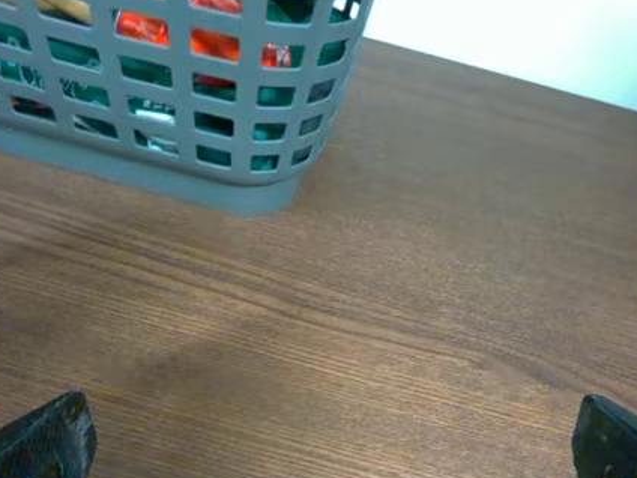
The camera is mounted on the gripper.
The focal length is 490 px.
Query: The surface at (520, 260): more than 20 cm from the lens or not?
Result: yes
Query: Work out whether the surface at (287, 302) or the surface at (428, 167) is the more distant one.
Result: the surface at (428, 167)
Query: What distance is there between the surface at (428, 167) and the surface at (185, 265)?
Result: 22.1 cm
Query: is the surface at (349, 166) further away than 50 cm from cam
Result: no
